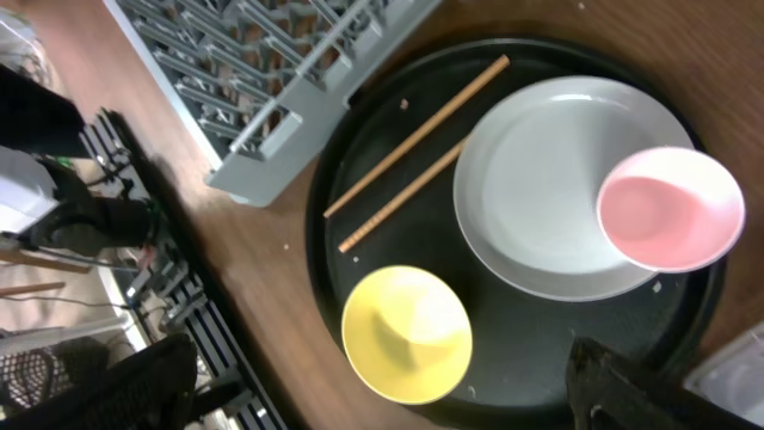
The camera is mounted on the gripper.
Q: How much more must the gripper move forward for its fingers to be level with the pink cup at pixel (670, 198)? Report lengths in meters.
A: 0.175 m
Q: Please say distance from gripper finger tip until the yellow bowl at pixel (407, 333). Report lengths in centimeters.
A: 30.5 cm
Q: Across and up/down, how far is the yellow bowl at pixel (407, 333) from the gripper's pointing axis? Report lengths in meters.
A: 0.027 m to the right, 0.198 m down
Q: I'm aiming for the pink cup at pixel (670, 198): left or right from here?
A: right
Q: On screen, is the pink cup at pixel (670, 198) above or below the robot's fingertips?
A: above
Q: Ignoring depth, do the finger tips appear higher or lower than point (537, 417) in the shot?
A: higher
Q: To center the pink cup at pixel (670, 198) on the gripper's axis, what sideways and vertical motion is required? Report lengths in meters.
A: 0.200 m to the right, 0.029 m down
